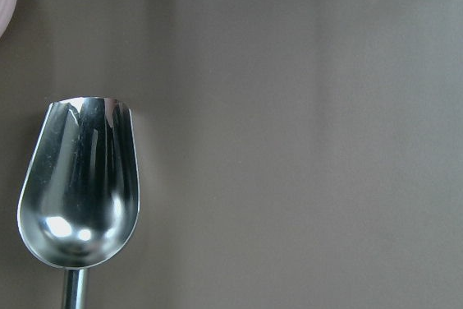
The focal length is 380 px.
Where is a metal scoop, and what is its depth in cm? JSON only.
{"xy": [79, 206], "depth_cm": 31.7}
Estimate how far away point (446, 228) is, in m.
0.347
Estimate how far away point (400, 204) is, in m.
0.347
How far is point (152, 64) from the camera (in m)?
0.343
